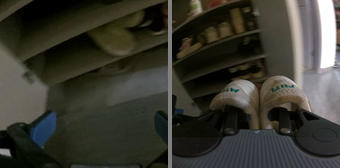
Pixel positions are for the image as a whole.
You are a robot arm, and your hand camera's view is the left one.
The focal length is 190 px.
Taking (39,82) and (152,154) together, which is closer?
(152,154)

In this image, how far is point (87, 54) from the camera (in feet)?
2.115

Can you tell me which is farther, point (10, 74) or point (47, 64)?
point (47, 64)

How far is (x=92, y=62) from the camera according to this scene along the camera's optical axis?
2.024ft

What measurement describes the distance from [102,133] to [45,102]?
238mm

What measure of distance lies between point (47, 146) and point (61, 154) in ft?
0.269

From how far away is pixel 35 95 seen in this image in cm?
63.1

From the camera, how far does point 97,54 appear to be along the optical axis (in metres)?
0.623

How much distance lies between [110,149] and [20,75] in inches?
15.73

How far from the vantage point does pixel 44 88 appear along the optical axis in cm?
68.5

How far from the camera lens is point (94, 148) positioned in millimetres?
653

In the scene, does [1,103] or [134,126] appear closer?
[1,103]

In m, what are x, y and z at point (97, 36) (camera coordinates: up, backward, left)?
(0.150, -0.572, -0.043)

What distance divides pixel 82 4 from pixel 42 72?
29.6 centimetres

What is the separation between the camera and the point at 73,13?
0.586m

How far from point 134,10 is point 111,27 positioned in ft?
0.335

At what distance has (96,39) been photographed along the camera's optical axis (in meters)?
0.575

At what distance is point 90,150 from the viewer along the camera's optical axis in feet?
2.155

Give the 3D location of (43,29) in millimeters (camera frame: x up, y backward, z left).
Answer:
(185, -611, 144)

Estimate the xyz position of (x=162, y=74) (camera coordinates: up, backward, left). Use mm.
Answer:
(35, -670, -302)

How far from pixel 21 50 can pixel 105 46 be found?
281 millimetres
